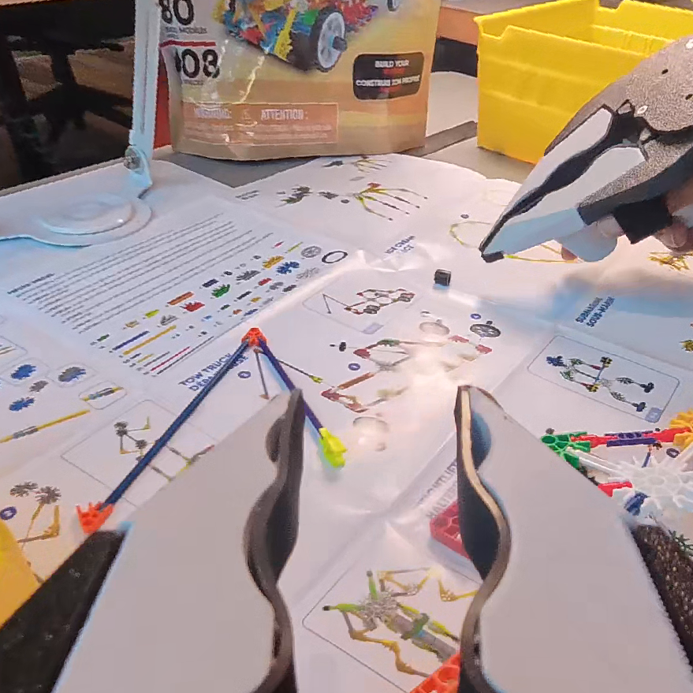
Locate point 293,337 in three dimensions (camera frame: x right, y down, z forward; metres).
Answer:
(-0.028, 0.000, 0.375)

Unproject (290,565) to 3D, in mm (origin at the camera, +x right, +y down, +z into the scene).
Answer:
(-21, 88, 241)

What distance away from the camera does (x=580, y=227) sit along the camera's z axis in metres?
0.371

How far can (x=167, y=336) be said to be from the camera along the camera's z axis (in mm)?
376

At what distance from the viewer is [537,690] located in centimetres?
6.4

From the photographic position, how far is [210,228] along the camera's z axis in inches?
19.13

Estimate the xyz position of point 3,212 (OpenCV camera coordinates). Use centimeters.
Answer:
(-24.0, -8.6, 49.8)

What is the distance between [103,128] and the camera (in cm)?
273.6

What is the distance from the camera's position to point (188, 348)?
1.209ft

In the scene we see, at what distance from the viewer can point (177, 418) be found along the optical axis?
310 millimetres

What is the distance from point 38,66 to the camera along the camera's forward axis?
314.4cm

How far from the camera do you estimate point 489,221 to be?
510mm
